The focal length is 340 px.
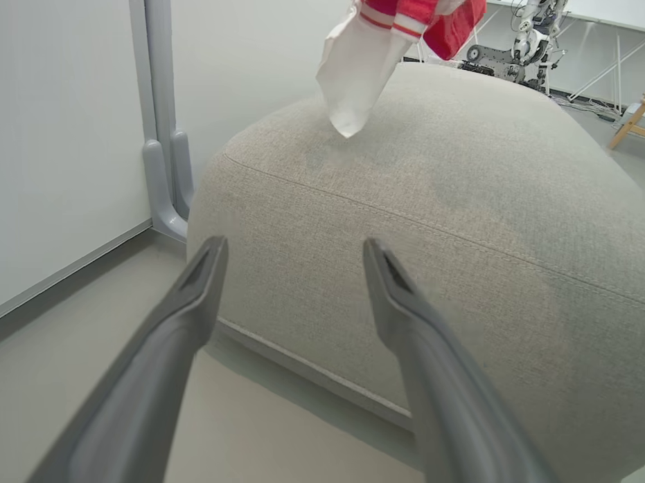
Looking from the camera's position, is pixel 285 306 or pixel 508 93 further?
pixel 508 93

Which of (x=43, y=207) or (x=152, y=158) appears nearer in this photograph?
(x=43, y=207)

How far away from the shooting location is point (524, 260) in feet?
1.004

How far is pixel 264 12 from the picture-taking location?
2.415 feet

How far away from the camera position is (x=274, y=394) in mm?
498

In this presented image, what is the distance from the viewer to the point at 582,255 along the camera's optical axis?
0.306m

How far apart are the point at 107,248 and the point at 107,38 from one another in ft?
1.141

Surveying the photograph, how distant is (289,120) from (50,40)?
12.47 inches

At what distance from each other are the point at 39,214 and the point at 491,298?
0.572 metres

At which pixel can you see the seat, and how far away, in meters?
(464,198), 0.334 meters

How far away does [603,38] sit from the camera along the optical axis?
8.889 ft

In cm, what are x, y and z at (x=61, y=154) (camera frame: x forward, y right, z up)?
(43.3, -37.3, 12.4)

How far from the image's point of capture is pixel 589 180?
0.396 m

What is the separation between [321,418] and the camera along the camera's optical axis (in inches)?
19.12

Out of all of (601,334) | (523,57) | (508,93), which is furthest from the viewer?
(523,57)

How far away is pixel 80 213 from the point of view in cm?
49.6

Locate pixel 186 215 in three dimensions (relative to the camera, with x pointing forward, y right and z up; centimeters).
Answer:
(69.7, -29.3, 5.6)

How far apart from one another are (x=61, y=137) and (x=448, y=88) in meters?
0.663
